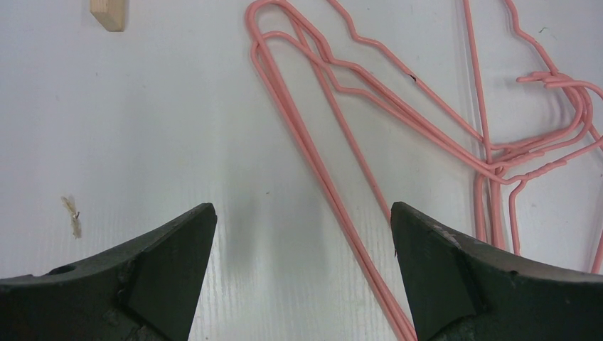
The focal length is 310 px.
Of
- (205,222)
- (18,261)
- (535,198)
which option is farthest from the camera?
(535,198)

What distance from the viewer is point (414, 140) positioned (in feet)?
0.803

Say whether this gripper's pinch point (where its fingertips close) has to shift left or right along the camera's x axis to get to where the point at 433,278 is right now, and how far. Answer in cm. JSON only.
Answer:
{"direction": "right", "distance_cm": 4.4}

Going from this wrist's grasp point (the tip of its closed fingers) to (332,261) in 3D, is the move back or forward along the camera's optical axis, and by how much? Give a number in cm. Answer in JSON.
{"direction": "forward", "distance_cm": 7.6}

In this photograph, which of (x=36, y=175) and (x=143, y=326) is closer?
(x=143, y=326)

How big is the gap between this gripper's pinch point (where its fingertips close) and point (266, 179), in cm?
8.5

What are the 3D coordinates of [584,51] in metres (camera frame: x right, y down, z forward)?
(0.249, -0.108, 0.273)

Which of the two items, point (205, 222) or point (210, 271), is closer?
point (205, 222)

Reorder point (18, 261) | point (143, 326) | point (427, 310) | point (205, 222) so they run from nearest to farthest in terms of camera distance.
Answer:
point (143, 326), point (427, 310), point (205, 222), point (18, 261)

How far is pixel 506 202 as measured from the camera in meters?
0.245

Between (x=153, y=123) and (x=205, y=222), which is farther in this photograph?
(x=153, y=123)

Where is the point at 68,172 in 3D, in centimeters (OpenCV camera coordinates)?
(-16.9, 0.1, 21.6)

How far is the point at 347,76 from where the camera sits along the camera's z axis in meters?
0.247

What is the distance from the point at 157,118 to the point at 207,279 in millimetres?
123

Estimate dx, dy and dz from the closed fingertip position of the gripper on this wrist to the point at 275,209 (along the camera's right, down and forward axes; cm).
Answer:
(-2.1, 0.9, 7.7)

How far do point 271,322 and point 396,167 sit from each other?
5.80 inches

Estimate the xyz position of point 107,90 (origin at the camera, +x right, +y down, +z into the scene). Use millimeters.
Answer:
(-148, -60, 227)

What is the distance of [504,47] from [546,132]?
8.1 cm

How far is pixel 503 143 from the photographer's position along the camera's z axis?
252 millimetres

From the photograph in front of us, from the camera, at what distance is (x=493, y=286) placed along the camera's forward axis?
69mm

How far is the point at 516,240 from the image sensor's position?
0.784 ft

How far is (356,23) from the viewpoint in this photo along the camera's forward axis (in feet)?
0.835

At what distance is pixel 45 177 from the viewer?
214mm

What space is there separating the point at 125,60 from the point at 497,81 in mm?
302

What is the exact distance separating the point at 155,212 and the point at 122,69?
4.37 inches

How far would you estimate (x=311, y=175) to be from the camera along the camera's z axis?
0.233 metres

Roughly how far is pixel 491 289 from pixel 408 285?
0.193 feet
